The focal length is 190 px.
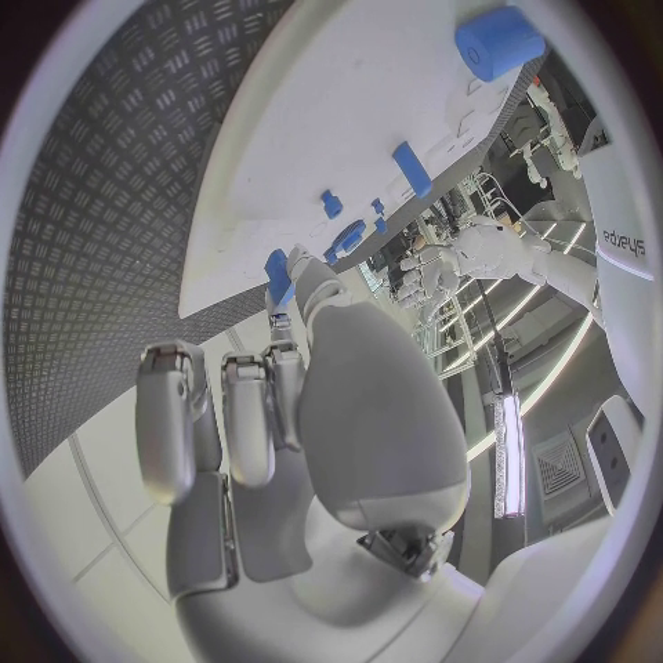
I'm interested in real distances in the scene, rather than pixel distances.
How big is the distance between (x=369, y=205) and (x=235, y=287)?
0.650 feet

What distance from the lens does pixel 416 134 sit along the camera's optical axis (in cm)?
11.2

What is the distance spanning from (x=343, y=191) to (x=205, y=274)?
124mm

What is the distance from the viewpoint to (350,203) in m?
0.20

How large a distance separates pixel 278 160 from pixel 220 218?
0.159ft

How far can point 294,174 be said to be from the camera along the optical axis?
0.09 m

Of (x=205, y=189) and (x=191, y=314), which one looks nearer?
(x=205, y=189)

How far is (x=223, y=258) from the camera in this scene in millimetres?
131

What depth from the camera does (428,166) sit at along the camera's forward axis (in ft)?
0.67

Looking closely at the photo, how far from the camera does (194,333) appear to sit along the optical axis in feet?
0.68

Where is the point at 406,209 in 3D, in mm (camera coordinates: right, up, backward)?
(211, 255, -420)

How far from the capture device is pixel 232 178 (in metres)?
0.06

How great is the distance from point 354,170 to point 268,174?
72mm

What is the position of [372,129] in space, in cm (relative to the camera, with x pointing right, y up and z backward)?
(2.7, 9.6, -8.3)

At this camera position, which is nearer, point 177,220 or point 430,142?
point 177,220

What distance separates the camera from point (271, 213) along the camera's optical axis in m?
0.10

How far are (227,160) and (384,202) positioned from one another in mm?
264

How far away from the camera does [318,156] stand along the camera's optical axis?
8.3cm

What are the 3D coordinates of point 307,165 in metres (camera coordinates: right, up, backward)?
(-0.010, 0.071, -0.084)

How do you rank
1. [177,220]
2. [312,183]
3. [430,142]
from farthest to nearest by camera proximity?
1. [430,142]
2. [312,183]
3. [177,220]

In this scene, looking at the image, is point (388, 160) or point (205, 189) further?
point (388, 160)

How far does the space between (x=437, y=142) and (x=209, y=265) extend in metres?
0.27

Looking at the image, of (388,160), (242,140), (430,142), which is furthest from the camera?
(430,142)
